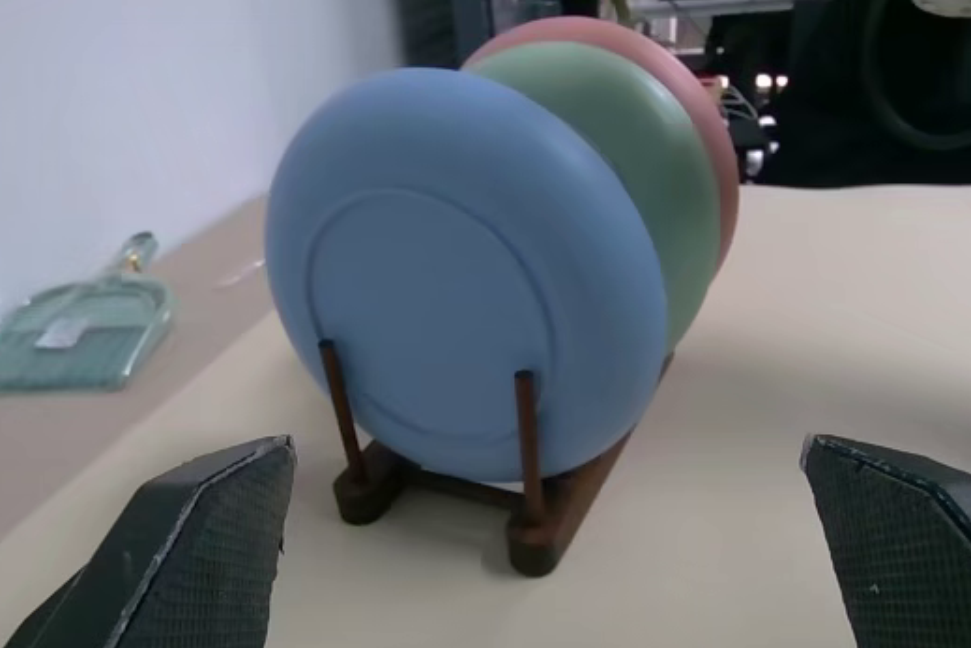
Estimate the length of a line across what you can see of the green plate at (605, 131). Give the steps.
Real size: about 13.1 cm
Endpoints: (540, 43), (711, 275)
Apparent size = sqrt((711 - 540)^2 + (275 - 43)^2) = 288 px
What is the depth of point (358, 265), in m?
0.304
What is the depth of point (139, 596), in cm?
6.2
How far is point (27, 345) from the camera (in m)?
0.557
